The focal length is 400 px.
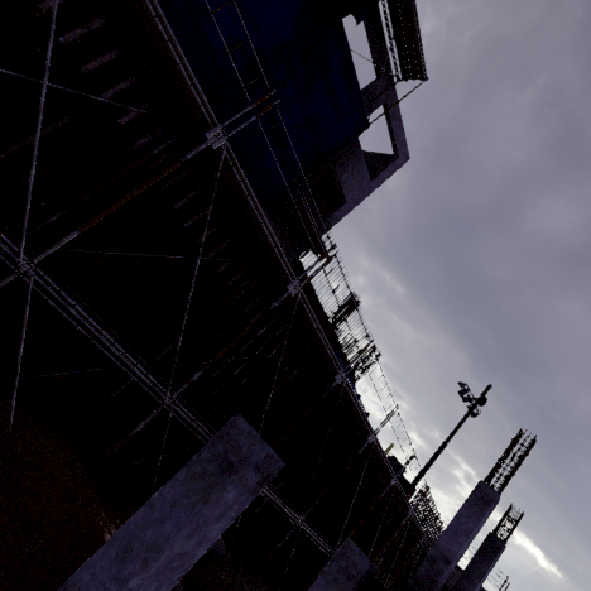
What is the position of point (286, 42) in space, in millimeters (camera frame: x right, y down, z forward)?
(-288, -8091, 12685)

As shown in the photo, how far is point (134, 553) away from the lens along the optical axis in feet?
13.9

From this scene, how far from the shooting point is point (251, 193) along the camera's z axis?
8.29 m

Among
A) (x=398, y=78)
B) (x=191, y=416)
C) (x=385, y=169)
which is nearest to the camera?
(x=191, y=416)

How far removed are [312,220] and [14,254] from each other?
456 inches

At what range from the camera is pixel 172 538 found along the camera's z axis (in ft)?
13.8

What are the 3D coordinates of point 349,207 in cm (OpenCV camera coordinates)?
(263, -429, 1952)

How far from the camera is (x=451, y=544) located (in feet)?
38.4

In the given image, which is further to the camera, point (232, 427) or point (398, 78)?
point (398, 78)

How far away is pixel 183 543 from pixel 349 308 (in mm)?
18265

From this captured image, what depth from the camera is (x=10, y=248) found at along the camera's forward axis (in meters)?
6.18

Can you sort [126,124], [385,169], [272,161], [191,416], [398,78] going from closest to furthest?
[126,124] < [191,416] < [272,161] < [398,78] < [385,169]

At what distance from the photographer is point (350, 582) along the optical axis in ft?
25.2

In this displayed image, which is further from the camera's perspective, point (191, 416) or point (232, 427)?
point (191, 416)

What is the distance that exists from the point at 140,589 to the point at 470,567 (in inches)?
608

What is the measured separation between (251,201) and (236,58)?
6.30m

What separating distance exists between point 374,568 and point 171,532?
5446mm

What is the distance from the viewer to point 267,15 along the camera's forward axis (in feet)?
39.4

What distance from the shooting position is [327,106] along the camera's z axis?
14.6 metres

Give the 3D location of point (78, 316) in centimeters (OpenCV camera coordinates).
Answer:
(-374, 35, 703)

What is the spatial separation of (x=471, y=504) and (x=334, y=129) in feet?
44.0

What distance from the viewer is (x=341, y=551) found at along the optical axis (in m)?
8.10

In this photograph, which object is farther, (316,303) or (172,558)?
(316,303)
